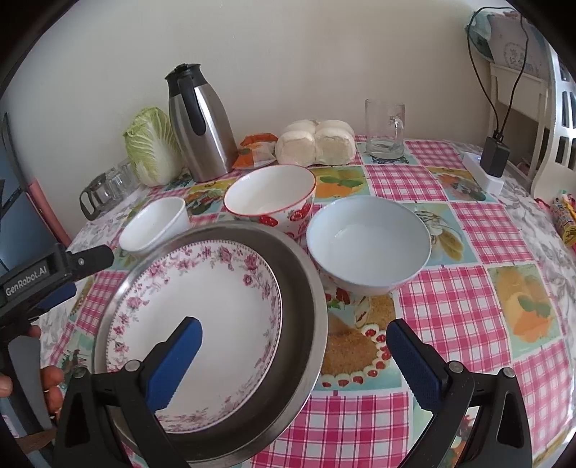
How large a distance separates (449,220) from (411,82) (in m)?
0.425

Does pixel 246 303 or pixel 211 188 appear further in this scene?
pixel 211 188

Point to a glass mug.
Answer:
(385, 129)

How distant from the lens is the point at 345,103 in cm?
45.8

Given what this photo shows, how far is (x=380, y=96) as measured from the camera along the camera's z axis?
42.7 centimetres

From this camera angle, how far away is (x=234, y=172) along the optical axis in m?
0.452

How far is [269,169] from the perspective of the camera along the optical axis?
289 mm

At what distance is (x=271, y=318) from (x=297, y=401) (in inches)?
2.61

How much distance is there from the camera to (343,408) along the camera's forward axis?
14.0 cm

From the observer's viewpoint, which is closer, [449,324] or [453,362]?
[453,362]

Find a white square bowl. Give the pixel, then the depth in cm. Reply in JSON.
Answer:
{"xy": [155, 225], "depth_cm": 31.0}

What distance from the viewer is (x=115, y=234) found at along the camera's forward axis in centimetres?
39.2

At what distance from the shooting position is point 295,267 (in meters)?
0.167

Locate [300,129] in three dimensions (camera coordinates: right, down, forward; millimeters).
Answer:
(17, -236, 372)

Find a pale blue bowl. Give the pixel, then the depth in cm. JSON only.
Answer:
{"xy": [367, 241], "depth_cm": 21.6}

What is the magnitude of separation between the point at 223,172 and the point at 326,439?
0.490 meters

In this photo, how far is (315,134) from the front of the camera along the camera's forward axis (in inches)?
14.10

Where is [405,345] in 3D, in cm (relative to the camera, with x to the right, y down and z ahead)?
(5.0, 4.0, 8.2)

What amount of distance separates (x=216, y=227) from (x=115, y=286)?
232mm

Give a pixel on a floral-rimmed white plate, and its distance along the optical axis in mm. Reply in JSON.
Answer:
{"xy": [201, 309], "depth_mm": 195}

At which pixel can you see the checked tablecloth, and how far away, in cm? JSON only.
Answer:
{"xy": [450, 316], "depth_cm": 16.8}

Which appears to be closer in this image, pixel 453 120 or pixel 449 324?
pixel 449 324

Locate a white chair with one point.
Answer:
[554, 118]
